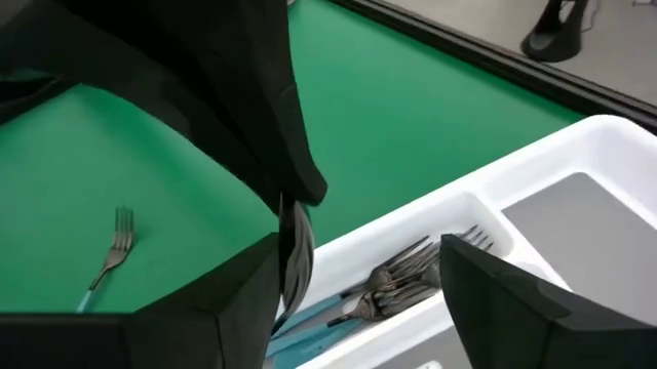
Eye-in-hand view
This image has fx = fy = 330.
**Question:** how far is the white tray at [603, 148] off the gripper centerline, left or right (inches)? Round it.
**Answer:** 8 in right.

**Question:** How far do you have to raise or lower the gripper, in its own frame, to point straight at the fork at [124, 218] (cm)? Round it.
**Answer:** 9 cm down.

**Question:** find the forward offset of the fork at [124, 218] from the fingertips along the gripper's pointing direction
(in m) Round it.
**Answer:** Approximately 0.20 m.

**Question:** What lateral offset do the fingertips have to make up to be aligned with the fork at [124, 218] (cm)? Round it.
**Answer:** 22 cm left.

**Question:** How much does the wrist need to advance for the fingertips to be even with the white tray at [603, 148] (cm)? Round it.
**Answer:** Approximately 15 cm.

